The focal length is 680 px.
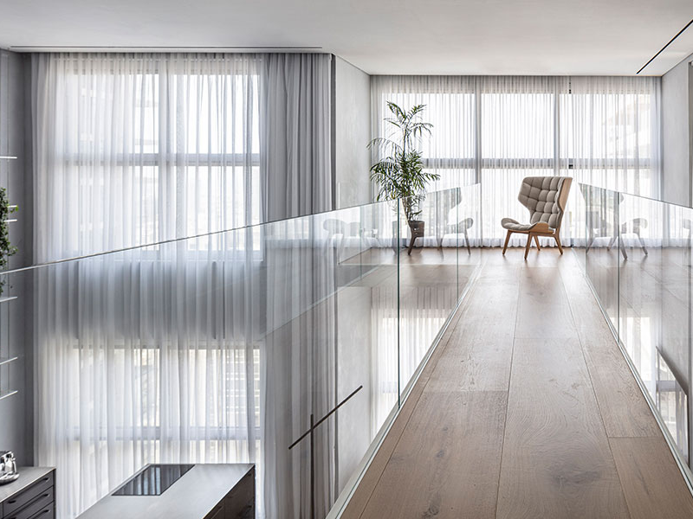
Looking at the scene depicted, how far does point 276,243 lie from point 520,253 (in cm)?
704

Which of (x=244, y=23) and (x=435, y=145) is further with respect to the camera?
(x=435, y=145)

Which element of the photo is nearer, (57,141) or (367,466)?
(367,466)

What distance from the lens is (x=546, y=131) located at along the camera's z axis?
29.0 feet

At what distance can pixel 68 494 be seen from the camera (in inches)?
30.6

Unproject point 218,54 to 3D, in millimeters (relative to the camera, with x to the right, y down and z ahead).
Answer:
(-1365, -2198, 7252)

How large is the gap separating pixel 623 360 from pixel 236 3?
3.69m

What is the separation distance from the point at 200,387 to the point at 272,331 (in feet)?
1.02

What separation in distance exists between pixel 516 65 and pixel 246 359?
7374 mm

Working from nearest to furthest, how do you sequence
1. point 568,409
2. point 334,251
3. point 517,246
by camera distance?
point 334,251
point 568,409
point 517,246

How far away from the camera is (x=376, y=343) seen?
2.53 m

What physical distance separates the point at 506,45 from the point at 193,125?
3.38m

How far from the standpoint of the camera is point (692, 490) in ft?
6.43

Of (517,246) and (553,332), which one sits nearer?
(553,332)

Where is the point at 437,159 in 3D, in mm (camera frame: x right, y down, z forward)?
(1202, -1328, 8956)

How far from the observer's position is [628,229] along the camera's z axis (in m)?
3.29

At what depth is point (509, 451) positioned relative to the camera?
2.30 meters

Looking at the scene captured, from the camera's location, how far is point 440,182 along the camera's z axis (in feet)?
29.6

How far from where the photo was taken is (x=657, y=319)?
255cm

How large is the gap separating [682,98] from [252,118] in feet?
15.9

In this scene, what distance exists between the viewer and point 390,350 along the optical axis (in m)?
2.69

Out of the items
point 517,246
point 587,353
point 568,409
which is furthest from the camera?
point 517,246

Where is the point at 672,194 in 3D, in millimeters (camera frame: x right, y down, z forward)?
(3967, -795, 8157)
